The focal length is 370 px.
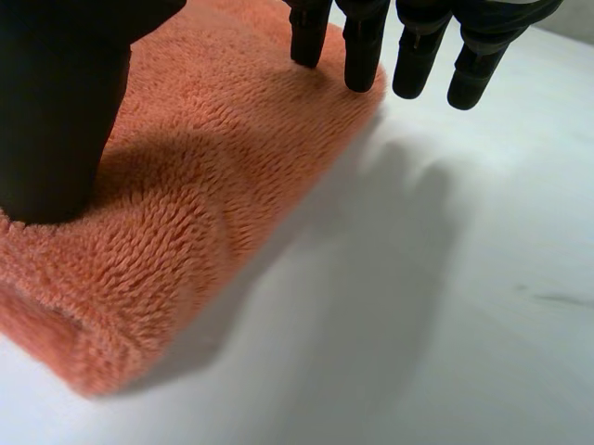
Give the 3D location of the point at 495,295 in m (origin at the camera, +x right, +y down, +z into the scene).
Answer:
(0.132, 0.050, 0.238)

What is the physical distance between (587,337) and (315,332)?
170mm

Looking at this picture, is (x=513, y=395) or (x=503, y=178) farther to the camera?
(x=503, y=178)

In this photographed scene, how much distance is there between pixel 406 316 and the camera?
0.225m

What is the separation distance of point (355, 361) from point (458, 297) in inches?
3.23

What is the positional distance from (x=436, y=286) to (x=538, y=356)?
6.9 cm

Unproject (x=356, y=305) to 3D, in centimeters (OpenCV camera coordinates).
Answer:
(3.9, 5.4, 22.8)

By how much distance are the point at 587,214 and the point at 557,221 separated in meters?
0.027

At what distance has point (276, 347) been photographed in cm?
21.0

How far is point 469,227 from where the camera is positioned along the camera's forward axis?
267 mm

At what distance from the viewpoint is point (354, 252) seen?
0.817 ft

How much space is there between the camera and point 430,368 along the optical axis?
0.685 ft

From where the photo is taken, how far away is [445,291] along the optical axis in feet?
0.778

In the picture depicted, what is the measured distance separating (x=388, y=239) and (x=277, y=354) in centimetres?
11.0

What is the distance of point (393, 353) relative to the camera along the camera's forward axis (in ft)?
0.696

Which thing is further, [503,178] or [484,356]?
[503,178]

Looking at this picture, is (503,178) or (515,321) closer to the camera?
(515,321)

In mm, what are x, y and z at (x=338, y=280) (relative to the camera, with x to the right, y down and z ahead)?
(29, 39, 236)

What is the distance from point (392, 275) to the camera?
0.790ft

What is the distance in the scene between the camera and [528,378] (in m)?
0.209

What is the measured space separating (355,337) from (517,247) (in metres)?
0.140
